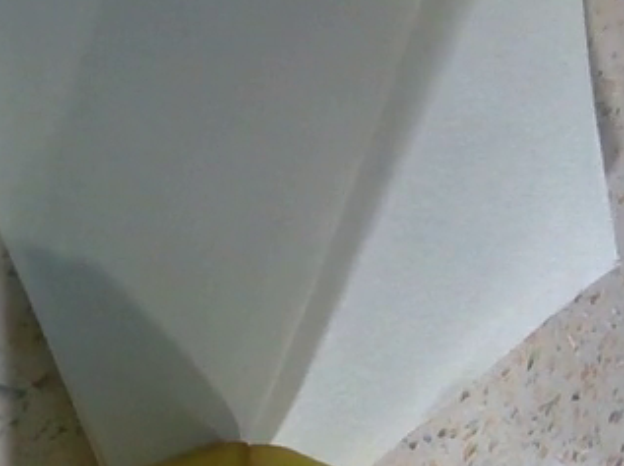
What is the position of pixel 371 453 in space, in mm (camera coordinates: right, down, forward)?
(8, 32, 113)

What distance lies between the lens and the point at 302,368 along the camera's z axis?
0.098 meters

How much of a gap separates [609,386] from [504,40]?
0.087 m

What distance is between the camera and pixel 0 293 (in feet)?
0.223

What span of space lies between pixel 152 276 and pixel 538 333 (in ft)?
0.274

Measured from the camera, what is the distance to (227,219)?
84 millimetres

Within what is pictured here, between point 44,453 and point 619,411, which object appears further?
point 619,411

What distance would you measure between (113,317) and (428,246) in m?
0.050

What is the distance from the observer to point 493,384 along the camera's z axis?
133 mm

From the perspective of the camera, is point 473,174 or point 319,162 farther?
point 473,174

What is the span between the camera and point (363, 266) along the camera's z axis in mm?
102

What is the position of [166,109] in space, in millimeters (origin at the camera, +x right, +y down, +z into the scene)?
(-15, -12, 75)

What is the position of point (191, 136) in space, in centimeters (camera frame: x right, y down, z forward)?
(-1.2, -1.0, 7.8)

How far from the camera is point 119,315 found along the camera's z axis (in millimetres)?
77

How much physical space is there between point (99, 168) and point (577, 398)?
118 mm

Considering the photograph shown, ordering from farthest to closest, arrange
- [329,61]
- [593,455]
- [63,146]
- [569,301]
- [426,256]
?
[593,455], [569,301], [426,256], [329,61], [63,146]

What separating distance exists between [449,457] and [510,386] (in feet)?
0.058

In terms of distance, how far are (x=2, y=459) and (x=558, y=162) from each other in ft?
0.319

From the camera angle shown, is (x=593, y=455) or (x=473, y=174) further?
(x=593, y=455)

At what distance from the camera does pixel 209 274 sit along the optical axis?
84 mm

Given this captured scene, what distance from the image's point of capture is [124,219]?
75 mm

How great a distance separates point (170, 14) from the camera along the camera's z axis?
7.3 centimetres

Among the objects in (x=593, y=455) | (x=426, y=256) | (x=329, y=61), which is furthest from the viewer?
(x=593, y=455)
